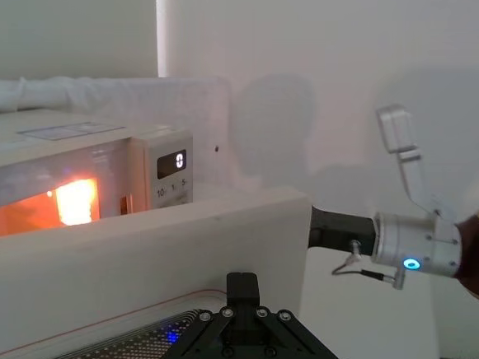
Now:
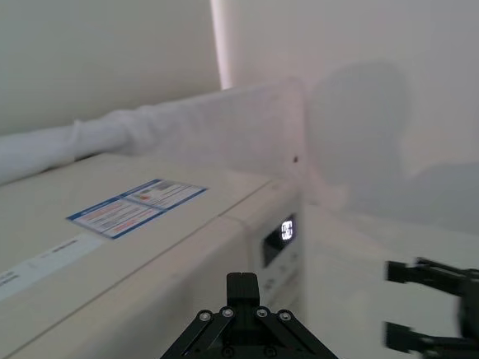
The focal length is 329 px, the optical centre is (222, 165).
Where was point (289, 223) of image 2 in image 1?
[181, 156]
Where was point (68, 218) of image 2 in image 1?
[17, 133]
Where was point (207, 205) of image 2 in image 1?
[123, 133]
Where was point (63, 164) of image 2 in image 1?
[7, 110]
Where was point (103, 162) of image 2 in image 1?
[44, 112]
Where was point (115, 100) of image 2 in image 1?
[57, 71]
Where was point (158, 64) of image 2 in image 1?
[101, 46]
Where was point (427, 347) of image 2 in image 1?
moved
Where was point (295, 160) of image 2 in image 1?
[216, 150]
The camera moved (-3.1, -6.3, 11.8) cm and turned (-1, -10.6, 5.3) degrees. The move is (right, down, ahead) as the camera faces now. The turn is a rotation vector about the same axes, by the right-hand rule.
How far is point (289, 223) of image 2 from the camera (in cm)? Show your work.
Same point in image 1: (181, 156)
Lens distortion: small
Without the rotation = (181, 156) rotated by (1, 10.6, -5.3) degrees = (241, 151)
Disparity in y = 151 - 223 = -72 px
Pixels from centre = 151 - 165 = -14 px
Depth = (focal length * move down - pixels from centre * move ahead) / disparity = (329 * (-6.3) - (-14) * 11.8) / (-72) = (-2072.7 - (-165.2)) / (-72) = -1907.5 / (-72) = 26.5 cm
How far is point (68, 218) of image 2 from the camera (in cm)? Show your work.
Same point in image 1: (17, 133)
Lens distortion: small
Without the rotation = (17, 133) rotated by (1, 10.6, -5.3) degrees = (91, 145)
Disparity in y = 145 - 218 = -73 px
Pixels from centre = 145 - 165 = -20 px
Depth = (focal length * move down - pixels from centre * move ahead) / disparity = (329 * (-6.3) - (-20) * 11.8) / (-73) = (-2072.7 - (-236)) / (-73) = -1836.7 / (-73) = 25.2 cm
